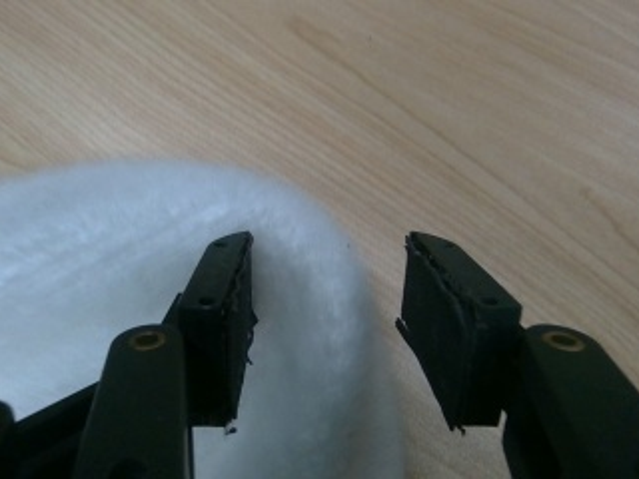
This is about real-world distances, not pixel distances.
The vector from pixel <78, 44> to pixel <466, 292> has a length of sixteen centimetres.
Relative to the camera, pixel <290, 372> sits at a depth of eleven centimetres.
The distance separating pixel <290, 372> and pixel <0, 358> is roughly nine centimetres.
